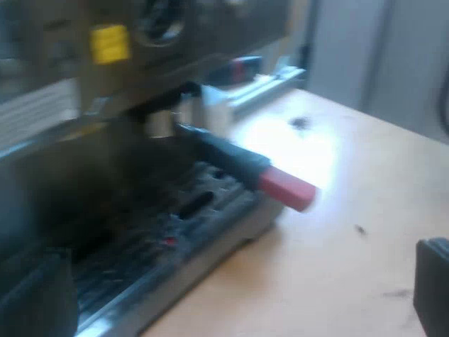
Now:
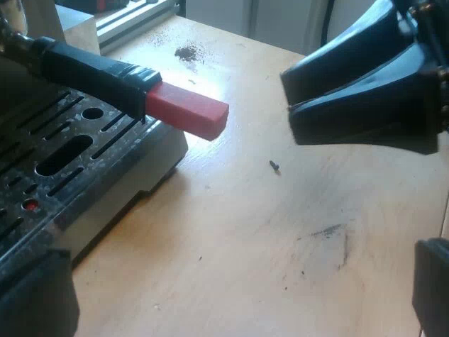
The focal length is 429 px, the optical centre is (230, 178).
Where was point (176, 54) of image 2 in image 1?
[290, 123]
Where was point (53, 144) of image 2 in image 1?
[189, 196]
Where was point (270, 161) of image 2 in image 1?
[357, 225]
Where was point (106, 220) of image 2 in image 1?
[219, 257]
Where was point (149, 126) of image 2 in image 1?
hidden
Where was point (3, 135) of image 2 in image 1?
[157, 186]
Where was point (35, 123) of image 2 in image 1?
[178, 179]
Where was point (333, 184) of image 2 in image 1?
[412, 253]
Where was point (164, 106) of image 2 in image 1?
[269, 185]
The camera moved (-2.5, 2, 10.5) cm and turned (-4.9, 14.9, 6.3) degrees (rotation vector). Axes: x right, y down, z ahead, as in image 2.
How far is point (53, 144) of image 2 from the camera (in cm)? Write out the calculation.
Match in image 1: (189, 196)
Lens distortion: small
Corrected for the turn = (189, 196) rotated by (4.9, -14.9, -6.3) degrees = (71, 170)
Disparity in y = 170 − 144 = 26 px
Pixels from centre = 170 − 178 = -8 px
Depth = (focal length × move down − pixels from centre × move ahead) ÷ disparity = (429 × 2 − (-8) × 10.5) ÷ 26 = (858 − (-84)) ÷ 26 = 942 ÷ 26 = 36.2 cm
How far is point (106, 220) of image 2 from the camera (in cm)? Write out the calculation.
Match in image 1: (219, 257)
Lens distortion: small
Corrected for the turn = (219, 257) rotated by (4.9, -14.9, -6.3) degrees = (112, 229)
Disparity in y = 229 − 220 = 9 px, too small to triangulate
Depth ≈ 34.5 cm
